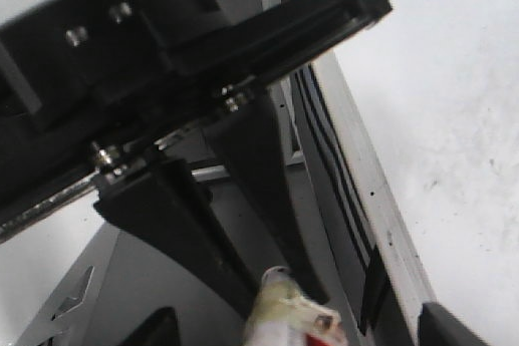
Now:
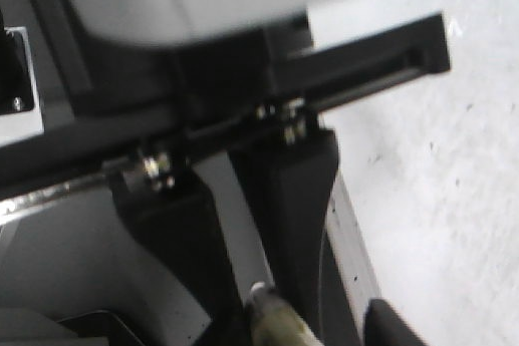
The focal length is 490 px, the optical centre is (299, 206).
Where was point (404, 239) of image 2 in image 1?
[471, 269]
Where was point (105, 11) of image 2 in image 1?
moved
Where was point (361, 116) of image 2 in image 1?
[413, 144]
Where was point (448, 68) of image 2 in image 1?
moved
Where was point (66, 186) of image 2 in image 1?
moved
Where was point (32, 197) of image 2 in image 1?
moved
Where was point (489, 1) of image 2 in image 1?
out of view
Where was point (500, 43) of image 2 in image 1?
out of view
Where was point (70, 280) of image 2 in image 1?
out of view
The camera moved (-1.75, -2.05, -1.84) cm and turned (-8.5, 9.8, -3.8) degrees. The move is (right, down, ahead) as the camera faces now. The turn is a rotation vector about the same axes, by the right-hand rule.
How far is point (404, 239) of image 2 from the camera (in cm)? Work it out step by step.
In image 1: (471, 269)
Lens distortion: small
Without the rotation = (471, 269) rotated by (8.5, -9.8, 3.8) degrees = (378, 203)
Parallax in y = 203 − 239 = -36 px
Pixels from centre = 203 − 206 = -3 px
Depth = (focal length × move down − pixels from centre × move ahead) / parallax = (490 × (-2.05) − (-3) × (-1.84)) / (-36) = (-1004.5 − 5.52) / (-36) = -1010.02 / (-36) = 28.1 cm
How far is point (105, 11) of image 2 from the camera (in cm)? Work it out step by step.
In image 1: it moved, so can't triangulate
Depth ≈ 6.5 cm
